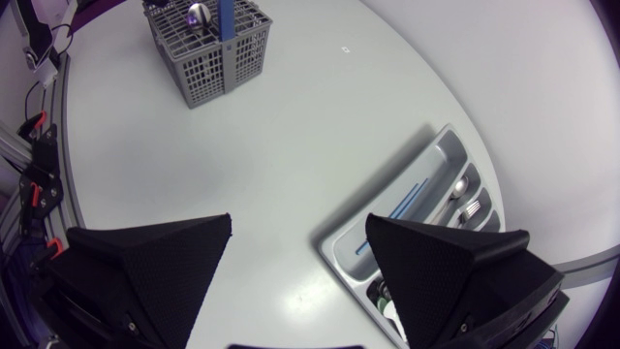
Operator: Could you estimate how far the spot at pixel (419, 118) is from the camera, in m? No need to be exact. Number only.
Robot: 0.43
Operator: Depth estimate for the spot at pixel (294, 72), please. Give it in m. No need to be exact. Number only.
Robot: 0.39
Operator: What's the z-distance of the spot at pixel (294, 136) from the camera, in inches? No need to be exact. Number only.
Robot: 13
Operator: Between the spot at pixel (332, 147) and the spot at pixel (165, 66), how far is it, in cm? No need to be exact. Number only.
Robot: 35
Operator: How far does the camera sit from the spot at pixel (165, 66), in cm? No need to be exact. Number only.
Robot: 33
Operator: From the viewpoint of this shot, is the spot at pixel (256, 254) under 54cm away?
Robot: yes
